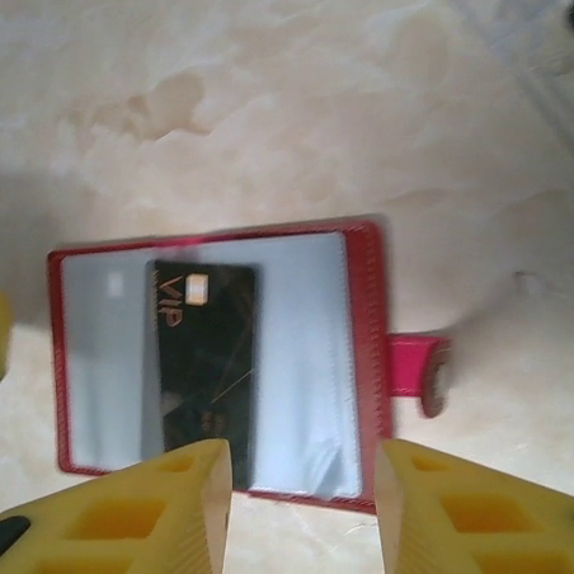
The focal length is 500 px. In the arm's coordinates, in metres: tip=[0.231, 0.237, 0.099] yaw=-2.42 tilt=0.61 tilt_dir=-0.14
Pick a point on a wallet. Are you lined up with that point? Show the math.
Wallet: at (320, 418)
Going straight down, the gripper lands at: (406, 374)
Error right in the picture ≈ -0.033 m
Error up in the picture ≈ -0.019 m
Picture right, in the arm's axes = (cos(yaw), sin(yaw)) = (cos(-2.42), sin(-2.42)) = (-0.751, -0.661)
Picture up, in the arm's axes = (-sin(yaw), cos(yaw)) = (0.661, -0.751)
Move = error right * picture right + error up * picture up = -0.033 * (-0.751, -0.661) + (-0.019) * (0.661, -0.751) = (0.012, 0.036) m
New position = tip + move = (0.231, 0.237) + (0.012, 0.036) = (0.243, 0.273) m
Length of the move = sqrt(0.012^2 + 0.036^2) = 0.038 m
Lined up (within 0.02 m)? 0.038 >= 0.02, so no
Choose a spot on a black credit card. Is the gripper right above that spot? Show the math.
Black credit card: at (205, 301)
Going straight down, the gripper lands at: (406, 374)
Error right in the picture ≈ -0.083 m
Error up in the picture ≈ 0.024 m
Picture right, in the arm's axes = (cos(yaw), sin(yaw)) = (cos(-2.42), sin(-2.42)) = (-0.751, -0.661)
Picture up, in the arm's axes = (-sin(yaw), cos(yaw)) = (0.661, -0.751)
Move = error right * picture right + error up * picture up = -0.083 * (-0.751, -0.661) + 0.024 * (0.661, -0.751) = (0.078, 0.037) m
New position = tip + move = (0.231, 0.237) + (0.078, 0.037) = (0.309, 0.274) m
Length of the move = sqrt(0.078^2 + 0.037^2) = 0.086 m
Lined up (within 0.02 m)? 0.086 >= 0.02, so no
